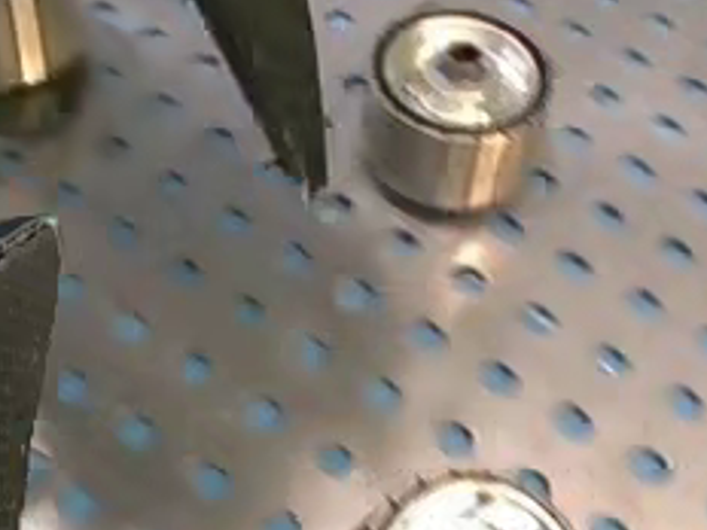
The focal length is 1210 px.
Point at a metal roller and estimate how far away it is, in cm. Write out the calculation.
Location: (455, 126)
Edge pixels: (444, 214), (469, 12)
Size in pixels = √((469 − 444)² + (214 − 12)²) = 204 px
Actual size ≈ 4.1 cm
Distance from the camera = focal length × actual size ÷ size in pixels = 1210 × 4.1 ÷ 204 = 24.3 cm
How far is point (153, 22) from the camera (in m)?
0.272
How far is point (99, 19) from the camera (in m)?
0.272
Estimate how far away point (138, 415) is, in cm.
20.8
